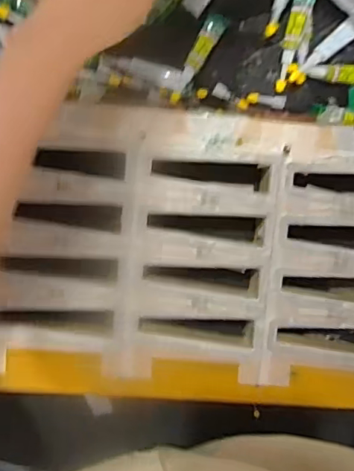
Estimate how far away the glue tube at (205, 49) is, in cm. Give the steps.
Edges: (224, 18), (184, 86)
True span ≈ 6.3 cm
Apparent span = sqrt((224 - 184)^2 + (86 - 18)^2) = 79 px
Focal length ≈ 520 px
Distance = focal length * true span / apparent span = 520 * 6.3 / 79 = 41.5 cm
